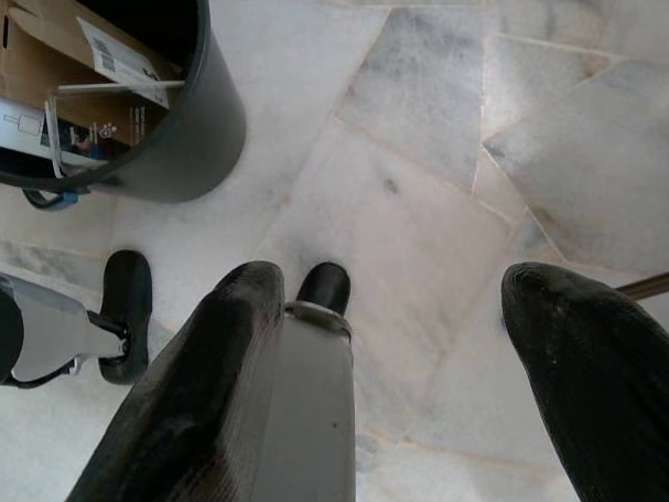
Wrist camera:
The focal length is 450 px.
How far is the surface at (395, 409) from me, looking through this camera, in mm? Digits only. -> 628
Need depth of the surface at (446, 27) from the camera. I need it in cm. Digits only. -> 66.0
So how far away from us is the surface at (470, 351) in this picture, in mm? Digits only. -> 627
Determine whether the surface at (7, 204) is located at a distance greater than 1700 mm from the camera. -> No.
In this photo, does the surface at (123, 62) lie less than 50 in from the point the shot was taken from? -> Yes.
